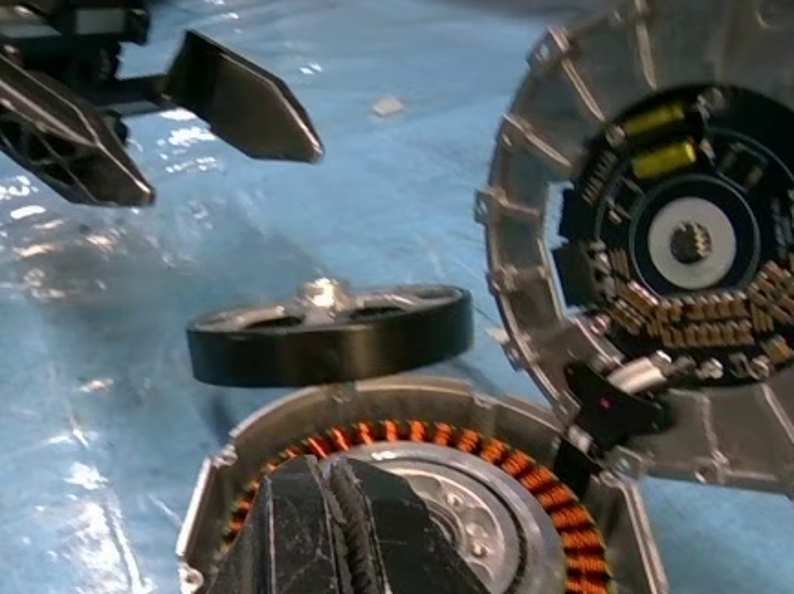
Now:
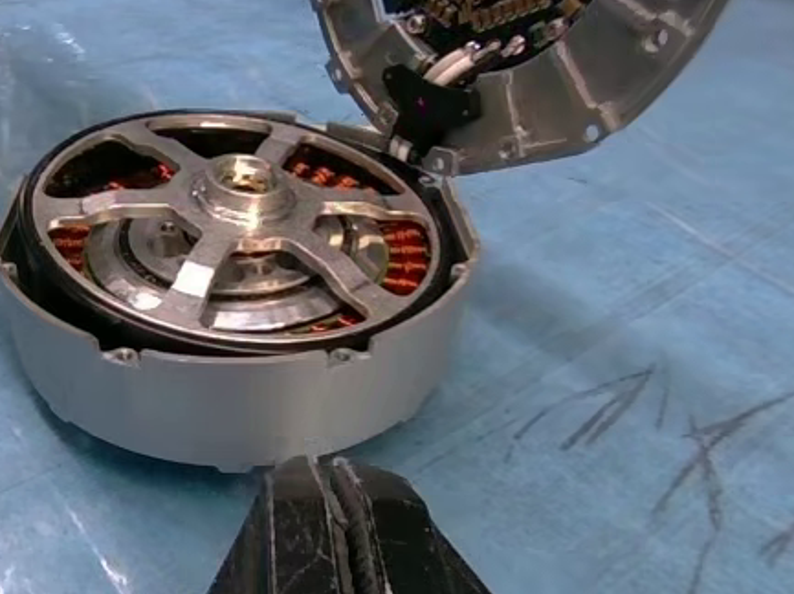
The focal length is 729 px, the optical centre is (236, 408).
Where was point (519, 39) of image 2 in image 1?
[717, 363]
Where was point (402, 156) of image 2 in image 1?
[582, 446]
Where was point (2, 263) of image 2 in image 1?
[184, 570]
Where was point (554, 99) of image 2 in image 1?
[757, 442]
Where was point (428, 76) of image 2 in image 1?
[612, 380]
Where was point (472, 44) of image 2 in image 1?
[662, 355]
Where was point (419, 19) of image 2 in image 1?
[603, 321]
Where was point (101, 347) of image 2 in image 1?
out of view
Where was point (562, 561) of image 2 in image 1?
out of view
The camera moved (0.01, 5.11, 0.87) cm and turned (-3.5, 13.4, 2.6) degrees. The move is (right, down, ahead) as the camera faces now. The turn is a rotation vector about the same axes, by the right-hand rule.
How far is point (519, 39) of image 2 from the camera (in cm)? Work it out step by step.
Same point in image 1: (717, 363)
Lens distortion: small
Corrected for the turn = (717, 363) rotated by (3.5, -13.4, -2.6) degrees = (501, 310)
Shift in y = 310 - 39 = 271 px
Pixels from centre = 310 - 408 = -98 px
Depth = (focal length * move down - pixels from centre * move ahead) / shift = (729 * 5.11 - (-98) * 0.87) / 271 = (3725.19 - (-85.26)) / 271 = 3810.45 / 271 = 14.1 cm
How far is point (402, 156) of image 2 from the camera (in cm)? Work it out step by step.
Same point in image 1: (582, 446)
Lens distortion: small
Corrected for the turn = (582, 446) rotated by (3.5, -13.4, -2.6) degrees = (391, 389)
Shift in y = 389 - 156 = 233 px
Pixels from centre = 389 - 408 = -19 px
Depth = (focal length * move down - pixels from centre * move ahead) / shift = (729 * 5.11 - (-19) * 0.87) / 233 = (3725.19 - (-16.53)) / 233 = 3741.72 / 233 = 16.1 cm
